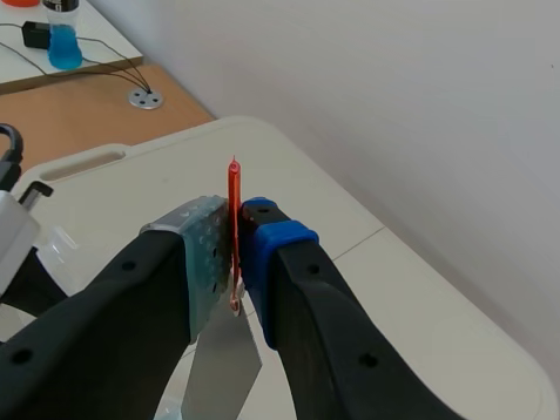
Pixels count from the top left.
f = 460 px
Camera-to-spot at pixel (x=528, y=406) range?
About 19.0 inches.
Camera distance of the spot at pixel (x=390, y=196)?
Maybe 30.2 inches.
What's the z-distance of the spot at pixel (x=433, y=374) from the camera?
Roughly 18.9 inches from the viewpoint.
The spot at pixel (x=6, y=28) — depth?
Looks like 40.9 inches.
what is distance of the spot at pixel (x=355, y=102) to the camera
Depth: 29.2 inches.
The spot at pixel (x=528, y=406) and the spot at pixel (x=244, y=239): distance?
Looks like 19.5 inches.
